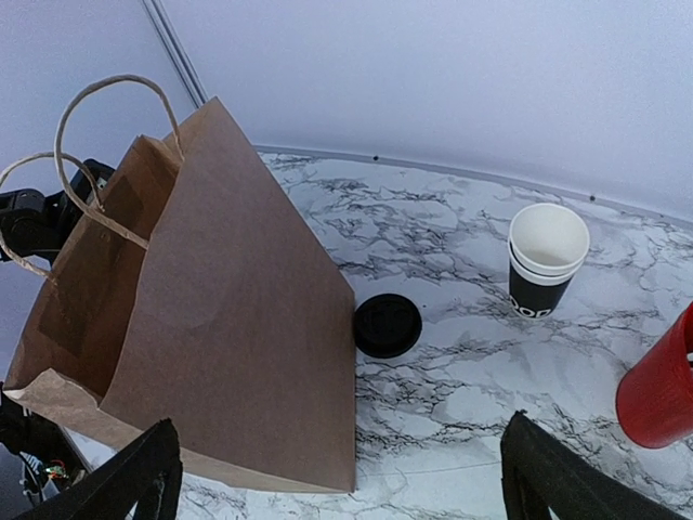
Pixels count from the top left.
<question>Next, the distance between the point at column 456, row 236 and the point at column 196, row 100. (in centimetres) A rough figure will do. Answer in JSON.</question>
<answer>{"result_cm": 70}</answer>
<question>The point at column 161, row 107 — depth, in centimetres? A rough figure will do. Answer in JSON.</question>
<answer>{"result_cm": 76}</answer>
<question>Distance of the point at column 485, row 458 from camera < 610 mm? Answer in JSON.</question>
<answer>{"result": true}</answer>
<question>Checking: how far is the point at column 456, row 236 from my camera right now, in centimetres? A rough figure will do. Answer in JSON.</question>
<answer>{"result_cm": 53}</answer>
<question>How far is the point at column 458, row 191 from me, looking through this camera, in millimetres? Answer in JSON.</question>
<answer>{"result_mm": 584}</answer>
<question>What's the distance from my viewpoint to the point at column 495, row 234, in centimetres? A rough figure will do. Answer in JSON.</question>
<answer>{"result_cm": 51}</answer>
